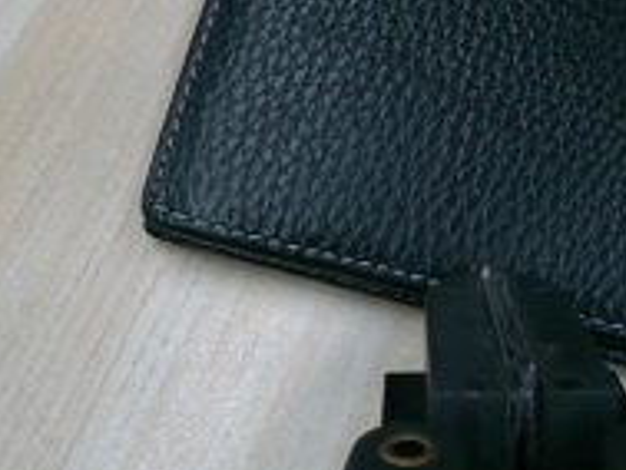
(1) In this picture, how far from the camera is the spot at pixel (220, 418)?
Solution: 11.4 centimeters
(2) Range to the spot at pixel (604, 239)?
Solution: 10.9 centimeters
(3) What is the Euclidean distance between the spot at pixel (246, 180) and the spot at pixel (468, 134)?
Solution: 3.7 centimeters
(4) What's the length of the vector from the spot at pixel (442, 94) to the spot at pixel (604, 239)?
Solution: 3.6 centimeters
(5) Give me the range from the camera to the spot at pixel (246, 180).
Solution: 11.8 centimeters
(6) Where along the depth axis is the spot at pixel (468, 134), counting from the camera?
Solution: 11.7 centimeters
